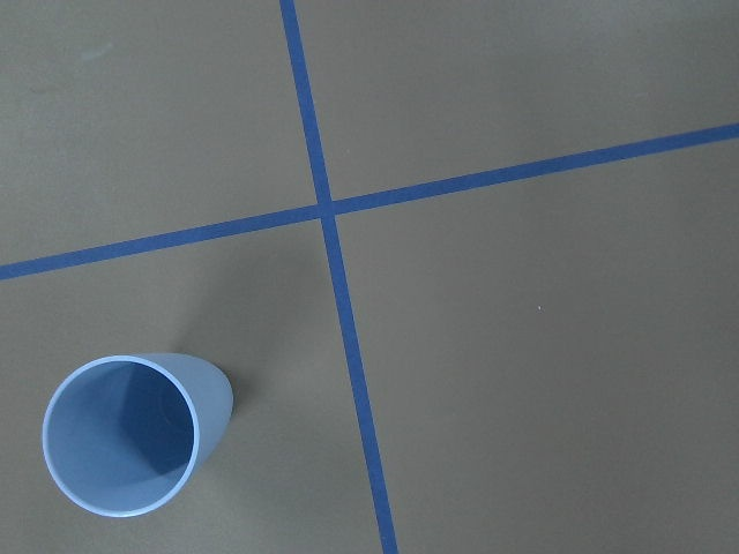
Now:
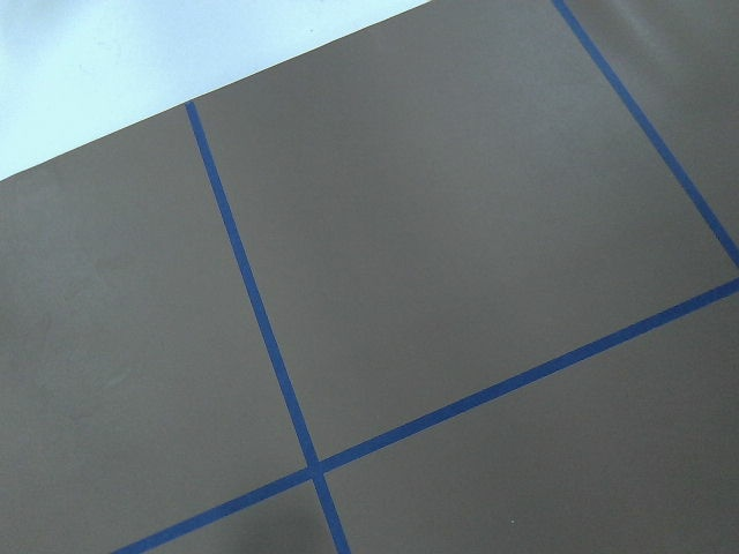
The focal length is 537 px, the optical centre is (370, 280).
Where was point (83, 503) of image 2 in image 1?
[42, 193]
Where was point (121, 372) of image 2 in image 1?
[101, 45]
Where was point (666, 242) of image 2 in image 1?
out of view
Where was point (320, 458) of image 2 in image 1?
[334, 198]
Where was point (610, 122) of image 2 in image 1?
out of view
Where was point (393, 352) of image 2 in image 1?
[445, 92]
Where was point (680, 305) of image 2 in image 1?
out of view
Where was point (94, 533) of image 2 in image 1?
[52, 229]
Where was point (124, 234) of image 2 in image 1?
out of view
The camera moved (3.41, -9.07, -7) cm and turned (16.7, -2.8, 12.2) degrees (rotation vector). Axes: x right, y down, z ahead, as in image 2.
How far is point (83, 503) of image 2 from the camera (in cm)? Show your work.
Match in image 1: (42, 193)
Lens distortion: small
Without the rotation = (42, 193) rotated by (-16.7, 2.8, -12.2) degrees = (79, 418)
Disparity in y = 418 - 503 = -85 px
Pixels from centre = 418 - 280 = 138 px
Depth = (focal length * move down - pixels from centre * move ahead) / disparity = (537 * (-9.07) - 138 * (-7)) / (-85) = (-4870.59 - (-966)) / (-85) = -3904.59 / (-85) = 45.9 cm
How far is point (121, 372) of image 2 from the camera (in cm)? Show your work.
Match in image 1: (101, 45)
Lens distortion: small
Without the rotation = (101, 45) rotated by (-16.7, 2.8, -12.2) degrees = (125, 269)
Disparity in y = 269 - 372 = -103 px
Pixels from centre = 269 - 280 = -11 px
Depth = (focal length * move down - pixels from centre * move ahead) / disparity = (537 * (-9.07) - (-11) * (-7)) / (-103) = (-4870.59 - 77) / (-103) = -4947.59 / (-103) = 48.0 cm
